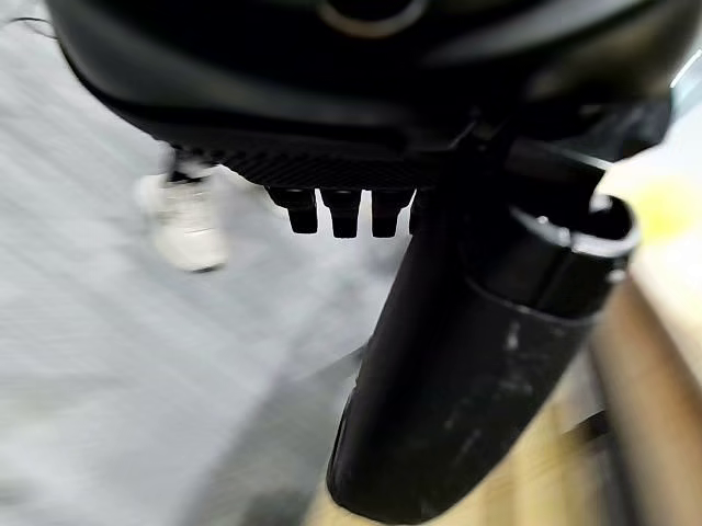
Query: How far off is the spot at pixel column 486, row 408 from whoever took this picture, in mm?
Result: 62 millimeters
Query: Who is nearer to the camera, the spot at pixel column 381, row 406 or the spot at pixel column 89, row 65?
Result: the spot at pixel column 89, row 65
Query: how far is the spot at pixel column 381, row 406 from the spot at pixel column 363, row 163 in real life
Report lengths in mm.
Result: 49 millimeters
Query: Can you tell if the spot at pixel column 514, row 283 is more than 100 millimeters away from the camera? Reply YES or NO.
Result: NO
